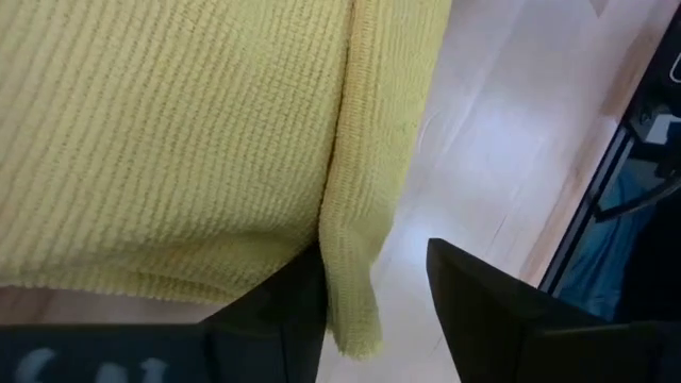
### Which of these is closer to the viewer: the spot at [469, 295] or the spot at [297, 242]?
the spot at [469, 295]

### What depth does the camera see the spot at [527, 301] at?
roughly 6.5 centimetres

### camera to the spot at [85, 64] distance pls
roughly 6.8 centimetres

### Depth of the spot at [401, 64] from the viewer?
roughly 9.3 centimetres

